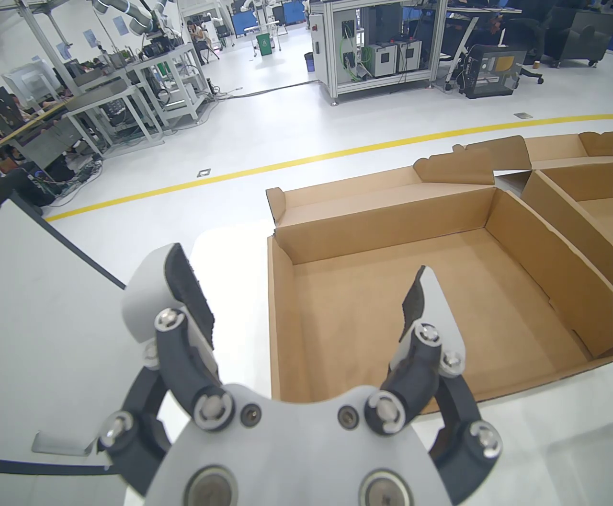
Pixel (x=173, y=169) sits eight feet from the camera.
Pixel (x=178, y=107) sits ten feet from the camera.
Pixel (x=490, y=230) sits one foot from the camera.
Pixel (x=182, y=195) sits six feet from the camera.
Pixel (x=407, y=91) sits nine feet from the camera.
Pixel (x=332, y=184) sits two feet from the camera.
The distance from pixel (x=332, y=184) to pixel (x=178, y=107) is twelve feet.
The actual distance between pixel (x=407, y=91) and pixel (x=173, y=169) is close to nine feet.
